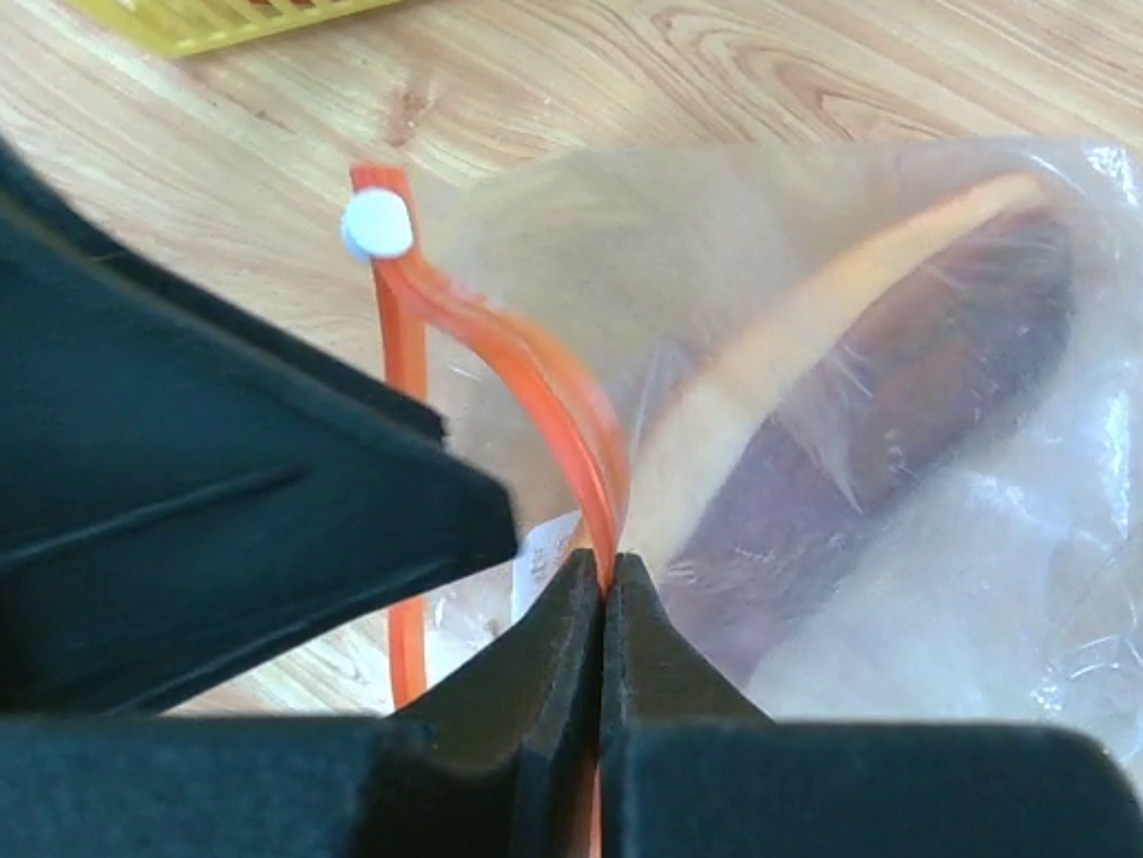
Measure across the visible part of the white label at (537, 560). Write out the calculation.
Real size ~ 4.1 cm
Edge pixels: (511, 613), (559, 518)
Apparent size = sqrt((559 - 511)**2 + (613 - 518)**2) = 106 px
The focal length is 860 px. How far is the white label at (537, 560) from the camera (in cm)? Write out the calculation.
Depth = focal length * real size / apparent size = 860 * 4.1 / 106 = 33.3 cm
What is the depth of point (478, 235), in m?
0.352
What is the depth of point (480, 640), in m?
0.333
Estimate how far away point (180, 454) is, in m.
0.109
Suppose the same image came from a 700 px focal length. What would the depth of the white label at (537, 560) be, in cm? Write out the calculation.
Depth = focal length * real size / apparent size = 700 * 4.1 / 106 = 27.1 cm
